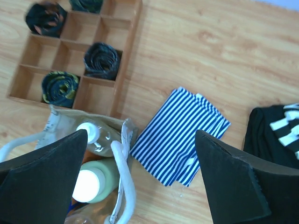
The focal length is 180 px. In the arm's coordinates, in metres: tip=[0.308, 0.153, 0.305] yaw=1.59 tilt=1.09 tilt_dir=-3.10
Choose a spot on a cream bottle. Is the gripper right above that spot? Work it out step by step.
Cream bottle: at (88, 184)
Where the gripper would land: (151, 146)
Offset right in the picture ~ -0.090 m
Offset up in the picture ~ -0.061 m
Picture right, in the arm's axes = (cos(yaw), sin(yaw)) = (cos(1.59), sin(1.59)) = (-0.019, 1.000)
Picture up, in the arm's axes = (-sin(yaw), cos(yaw)) = (-1.000, -0.019)
Move = offset right * picture right + offset up * picture up = -0.090 * (-0.019, 1.000) + (-0.061) * (-1.000, -0.019) = (0.063, -0.089) m
Target = tip + move = (0.308, 0.153) + (0.063, -0.089) = (0.371, 0.064) m
Length of the move = sqrt(0.063**2 + (-0.089)**2) = 0.109 m
Lined up (within 0.02 m)? 0.109 >= 0.02, so no
